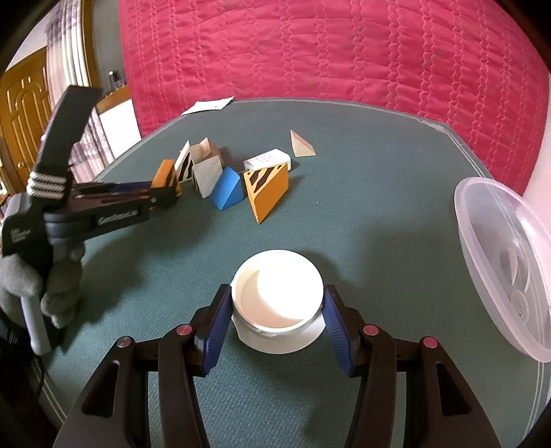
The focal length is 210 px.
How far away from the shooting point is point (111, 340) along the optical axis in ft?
0.374

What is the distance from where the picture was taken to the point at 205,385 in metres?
0.099

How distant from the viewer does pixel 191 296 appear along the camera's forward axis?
0.141m

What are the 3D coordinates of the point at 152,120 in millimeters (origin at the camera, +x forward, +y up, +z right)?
(714, 494, -536)

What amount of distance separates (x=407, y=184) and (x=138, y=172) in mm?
402

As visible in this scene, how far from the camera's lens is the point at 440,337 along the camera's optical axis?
0.324 ft

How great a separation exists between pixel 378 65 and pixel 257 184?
54.5 centimetres

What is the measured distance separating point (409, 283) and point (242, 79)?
0.678 metres

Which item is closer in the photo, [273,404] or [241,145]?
[273,404]

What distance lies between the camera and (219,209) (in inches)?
7.94

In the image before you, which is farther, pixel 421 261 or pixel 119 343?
pixel 421 261

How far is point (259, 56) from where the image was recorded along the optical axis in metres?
0.461

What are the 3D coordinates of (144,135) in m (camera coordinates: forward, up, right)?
(0.787, 0.466, -0.625)

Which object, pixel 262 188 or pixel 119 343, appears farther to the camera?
pixel 262 188

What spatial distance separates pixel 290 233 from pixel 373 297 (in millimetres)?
83

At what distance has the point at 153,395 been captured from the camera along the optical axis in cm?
9.0

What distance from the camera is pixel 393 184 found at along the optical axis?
21.0 centimetres
